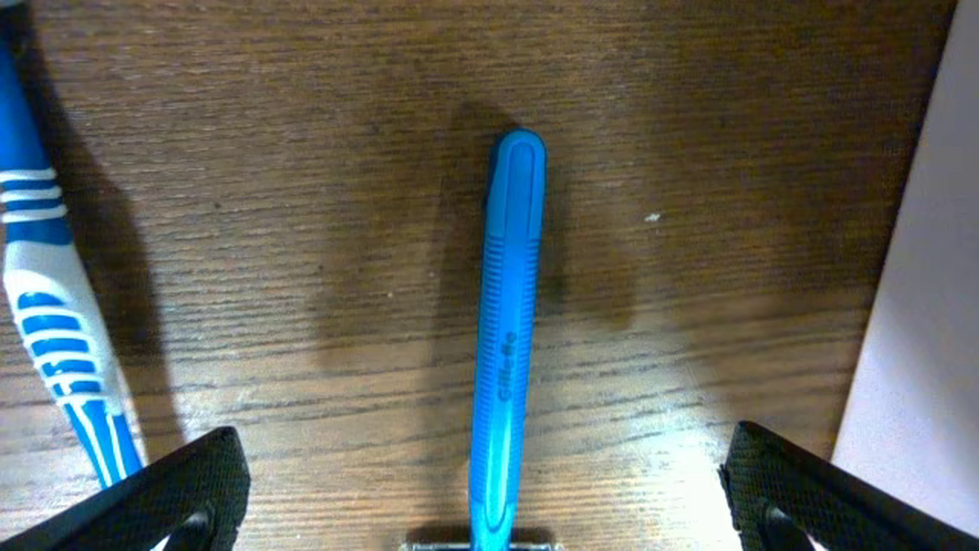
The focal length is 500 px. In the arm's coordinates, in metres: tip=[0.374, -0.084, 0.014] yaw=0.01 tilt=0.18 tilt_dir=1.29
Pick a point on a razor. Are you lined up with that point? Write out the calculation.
Razor: pixel (513, 337)
Going straight down, the gripper lands at: (484, 423)
Error right in the image ≈ 0.005 m
Error up in the image ≈ 0.020 m
Image right, in the arm's axes = (cos(yaw), sin(yaw)) = (cos(0.01), sin(0.01)) = (1.000, 0.010)
Image up, in the arm's axes = (-sin(yaw), cos(yaw)) = (-0.010, 1.000)
Move = error right · image right + error up · image up = 0.005 · (1.000, 0.010) + 0.020 · (-0.010, 1.000) = (0.005, 0.020) m
Goal = tip + move = (0.374, -0.084) + (0.005, 0.020) = (0.379, -0.064) m
Length of the move = √(0.005² + 0.020²) = 0.021 m
Lined up (within 0.02 m)? 0.021 ≥ 0.02, so no
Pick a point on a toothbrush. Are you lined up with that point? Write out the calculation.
Toothbrush: pixel (55, 306)
Going straight down, the gripper lands at: (484, 423)
Error right in the image ≈ -0.080 m
Error up in the image ≈ 0.027 m
Image right, in the arm's axes = (cos(yaw), sin(yaw)) = (cos(0.01), sin(0.01)) = (1.000, 0.010)
Image up, in the arm's axes = (-sin(yaw), cos(yaw)) = (-0.010, 1.000)
Move = error right · image right + error up · image up = -0.080 · (1.000, 0.010) + 0.027 · (-0.010, 1.000) = (-0.080, 0.026) m
Goal = tip + move = (0.374, -0.084) + (-0.080, 0.026) = (0.294, -0.058) m
Length of the move = √((-0.080)² + 0.026²) = 0.084 m
Lined up (within 0.02 m)? 0.084 ≥ 0.02, so no
